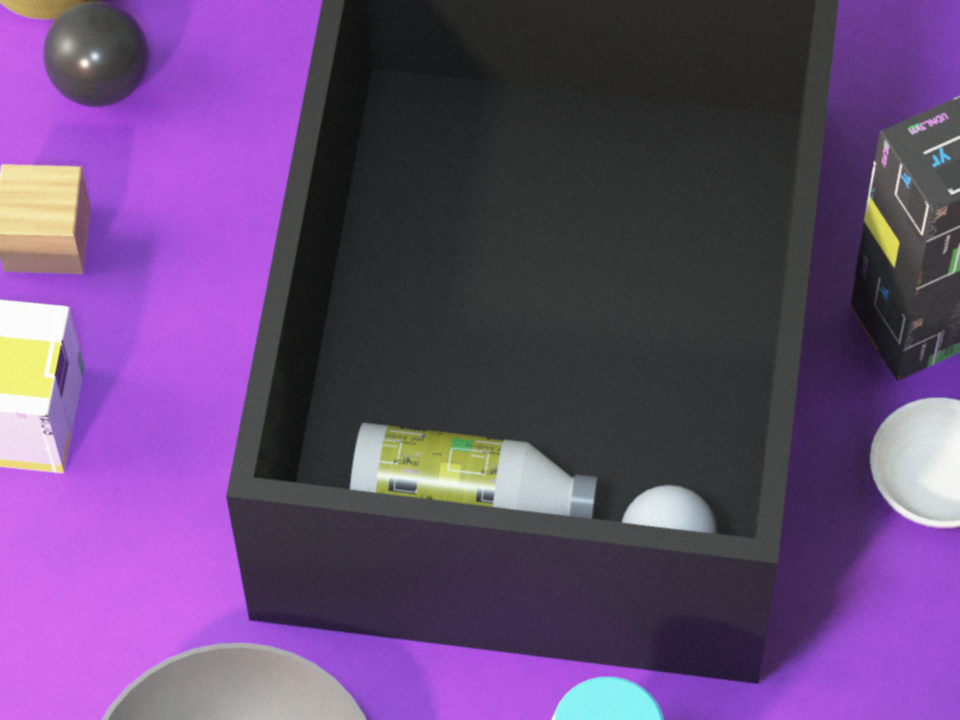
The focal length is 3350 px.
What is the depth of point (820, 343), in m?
2.047
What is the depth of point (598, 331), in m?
2.049
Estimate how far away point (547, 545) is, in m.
1.814
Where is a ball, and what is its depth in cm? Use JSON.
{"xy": [95, 54], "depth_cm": 207.9}
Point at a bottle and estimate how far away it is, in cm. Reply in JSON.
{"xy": [467, 471], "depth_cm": 193.9}
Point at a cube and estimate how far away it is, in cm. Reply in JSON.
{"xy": [43, 219], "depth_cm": 203.8}
